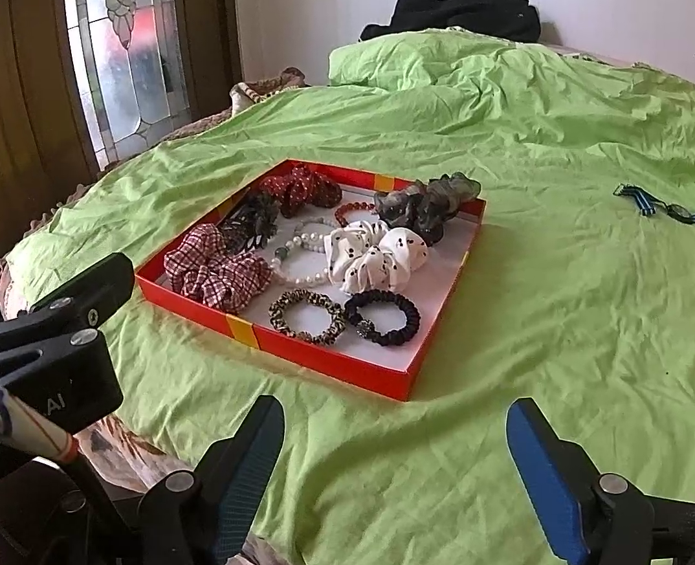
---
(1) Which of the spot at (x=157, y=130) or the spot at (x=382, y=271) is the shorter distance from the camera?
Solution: The spot at (x=382, y=271).
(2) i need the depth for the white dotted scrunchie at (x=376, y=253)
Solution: Around 31.4 cm.
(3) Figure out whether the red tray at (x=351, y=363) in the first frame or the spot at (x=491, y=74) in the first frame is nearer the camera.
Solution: The red tray at (x=351, y=363) in the first frame.
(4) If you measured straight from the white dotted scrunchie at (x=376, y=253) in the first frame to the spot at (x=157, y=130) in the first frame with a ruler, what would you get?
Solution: Around 106.3 cm.
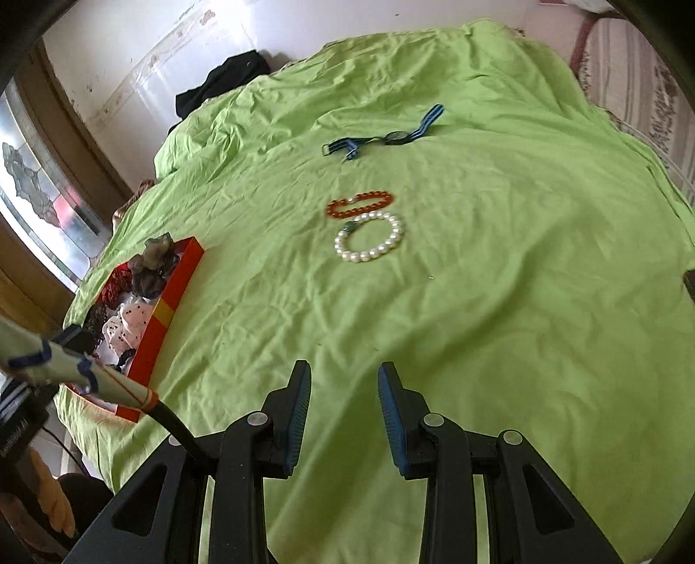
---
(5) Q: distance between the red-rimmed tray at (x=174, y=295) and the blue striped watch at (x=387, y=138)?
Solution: Around 39.4 cm.
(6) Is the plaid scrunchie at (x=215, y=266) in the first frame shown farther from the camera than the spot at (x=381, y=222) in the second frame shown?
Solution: Yes.
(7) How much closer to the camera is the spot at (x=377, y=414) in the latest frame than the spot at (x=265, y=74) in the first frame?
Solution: 111.1 cm.
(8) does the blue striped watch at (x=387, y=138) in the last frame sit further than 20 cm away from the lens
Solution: Yes.
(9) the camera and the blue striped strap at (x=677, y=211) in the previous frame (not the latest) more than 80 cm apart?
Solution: No.
